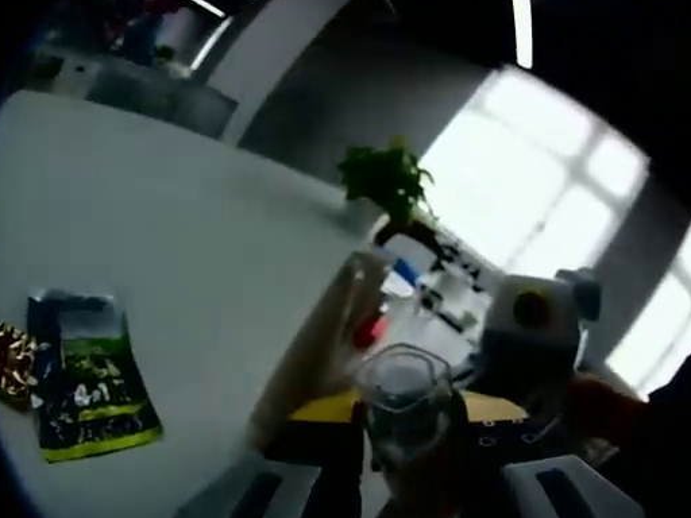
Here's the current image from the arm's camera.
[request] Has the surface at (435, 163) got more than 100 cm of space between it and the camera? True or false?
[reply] True.
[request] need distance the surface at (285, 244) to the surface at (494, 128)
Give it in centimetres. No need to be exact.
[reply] I'd say 229 cm.
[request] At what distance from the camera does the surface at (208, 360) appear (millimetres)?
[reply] Maybe 243 mm.
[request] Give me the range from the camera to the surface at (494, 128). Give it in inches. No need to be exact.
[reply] The camera is 81 in from the surface at (494, 128).
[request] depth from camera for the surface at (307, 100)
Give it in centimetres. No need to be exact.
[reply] The surface at (307, 100) sits about 278 cm away.
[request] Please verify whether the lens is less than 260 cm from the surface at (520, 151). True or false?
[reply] True.
